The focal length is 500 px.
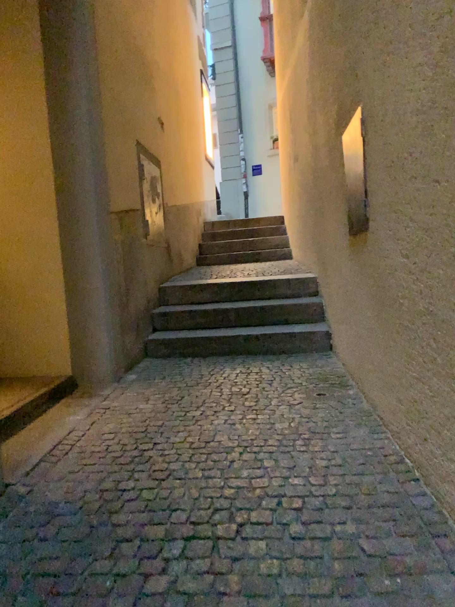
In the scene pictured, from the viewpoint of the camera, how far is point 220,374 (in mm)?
3094

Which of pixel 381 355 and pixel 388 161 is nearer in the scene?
pixel 388 161

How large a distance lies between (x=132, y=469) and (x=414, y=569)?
99 centimetres

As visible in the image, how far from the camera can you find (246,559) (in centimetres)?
121

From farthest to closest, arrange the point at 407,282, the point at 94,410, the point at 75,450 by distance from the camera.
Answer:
the point at 94,410
the point at 75,450
the point at 407,282

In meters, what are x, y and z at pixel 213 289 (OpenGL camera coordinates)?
(-0.12, 0.07, -4.48)

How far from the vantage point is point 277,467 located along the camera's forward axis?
5.67ft

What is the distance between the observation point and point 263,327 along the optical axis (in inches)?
153

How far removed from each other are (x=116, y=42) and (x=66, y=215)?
1474 millimetres

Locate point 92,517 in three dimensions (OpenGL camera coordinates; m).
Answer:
(-0.39, -0.64, -1.46)

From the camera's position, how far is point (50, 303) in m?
3.06

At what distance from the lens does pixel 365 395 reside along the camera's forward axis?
2475mm

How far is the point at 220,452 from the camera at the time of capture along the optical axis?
188 centimetres

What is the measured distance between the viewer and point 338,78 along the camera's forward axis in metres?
2.71

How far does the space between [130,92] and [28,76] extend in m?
0.92

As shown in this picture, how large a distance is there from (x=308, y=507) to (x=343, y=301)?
1.84m

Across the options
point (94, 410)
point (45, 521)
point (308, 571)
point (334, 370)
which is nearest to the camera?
point (308, 571)

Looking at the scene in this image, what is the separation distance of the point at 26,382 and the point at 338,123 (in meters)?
2.29

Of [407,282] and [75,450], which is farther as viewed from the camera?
[75,450]

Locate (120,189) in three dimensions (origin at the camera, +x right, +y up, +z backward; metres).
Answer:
(-0.73, 0.74, -3.45)

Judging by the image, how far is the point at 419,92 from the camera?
4.51 feet

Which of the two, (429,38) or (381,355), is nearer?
(429,38)

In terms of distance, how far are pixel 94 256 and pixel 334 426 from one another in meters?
1.74
